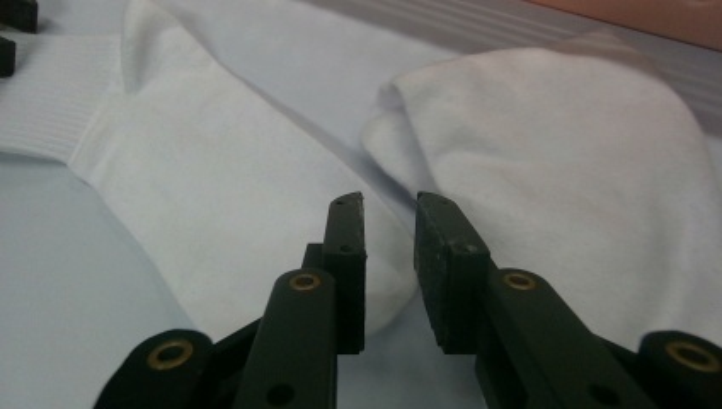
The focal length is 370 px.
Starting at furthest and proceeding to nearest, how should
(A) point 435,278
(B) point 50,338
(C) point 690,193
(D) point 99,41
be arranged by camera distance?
(D) point 99,41, (B) point 50,338, (C) point 690,193, (A) point 435,278

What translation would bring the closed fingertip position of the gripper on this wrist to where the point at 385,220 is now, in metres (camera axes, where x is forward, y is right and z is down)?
(0.003, -0.001, -0.001)

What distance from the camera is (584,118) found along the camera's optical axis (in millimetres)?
119

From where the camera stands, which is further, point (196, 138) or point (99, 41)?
point (99, 41)

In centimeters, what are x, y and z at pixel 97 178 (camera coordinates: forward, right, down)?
(16.8, -12.0, -1.2)

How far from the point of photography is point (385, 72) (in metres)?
0.152

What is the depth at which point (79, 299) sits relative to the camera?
154 mm

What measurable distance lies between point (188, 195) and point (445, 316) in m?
0.124

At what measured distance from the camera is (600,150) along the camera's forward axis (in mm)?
114

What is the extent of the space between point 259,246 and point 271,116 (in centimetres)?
5.6

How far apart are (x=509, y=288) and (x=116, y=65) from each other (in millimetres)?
211

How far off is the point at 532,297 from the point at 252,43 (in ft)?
0.529

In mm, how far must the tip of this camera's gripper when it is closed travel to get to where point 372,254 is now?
10

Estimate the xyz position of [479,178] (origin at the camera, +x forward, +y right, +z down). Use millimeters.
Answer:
(93, 30, -7)

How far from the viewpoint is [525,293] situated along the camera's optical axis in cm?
6.7

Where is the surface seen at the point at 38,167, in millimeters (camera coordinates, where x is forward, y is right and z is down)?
(180, -157, -18)

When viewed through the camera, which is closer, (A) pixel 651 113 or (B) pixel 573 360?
(B) pixel 573 360

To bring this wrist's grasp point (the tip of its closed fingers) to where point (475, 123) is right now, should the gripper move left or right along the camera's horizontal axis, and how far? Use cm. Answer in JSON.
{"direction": "right", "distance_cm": 2.8}

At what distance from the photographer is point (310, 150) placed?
0.149 m

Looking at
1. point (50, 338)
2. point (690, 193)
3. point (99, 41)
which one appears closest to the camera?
point (690, 193)

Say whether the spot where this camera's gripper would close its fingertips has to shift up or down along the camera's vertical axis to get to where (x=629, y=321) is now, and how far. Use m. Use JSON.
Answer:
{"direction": "down", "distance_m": 0.019}

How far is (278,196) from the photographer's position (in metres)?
0.147

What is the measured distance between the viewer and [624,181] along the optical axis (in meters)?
0.109

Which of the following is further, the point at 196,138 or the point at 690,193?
the point at 196,138

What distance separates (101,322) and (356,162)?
0.122 meters

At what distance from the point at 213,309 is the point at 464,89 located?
0.373 feet

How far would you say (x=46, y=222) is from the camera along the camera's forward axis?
6.65 inches
